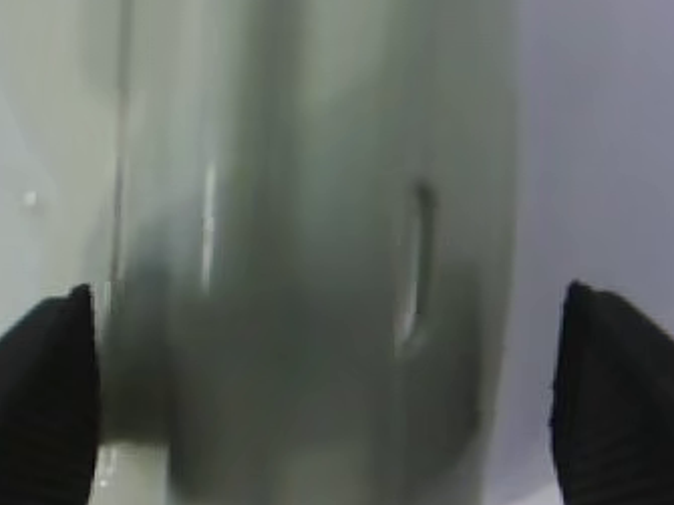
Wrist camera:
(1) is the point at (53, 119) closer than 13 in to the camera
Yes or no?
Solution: Yes.
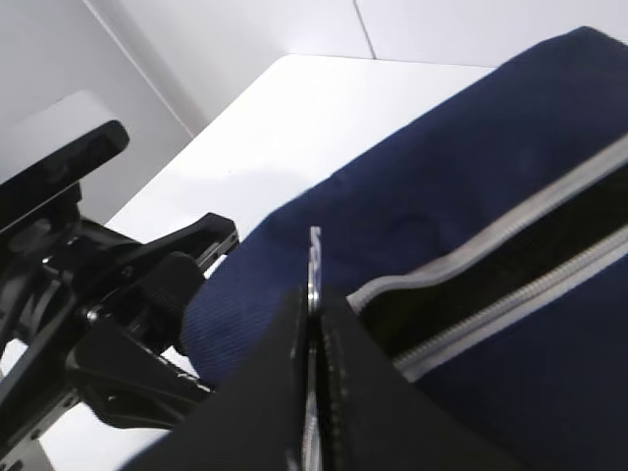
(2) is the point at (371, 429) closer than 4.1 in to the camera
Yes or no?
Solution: Yes.
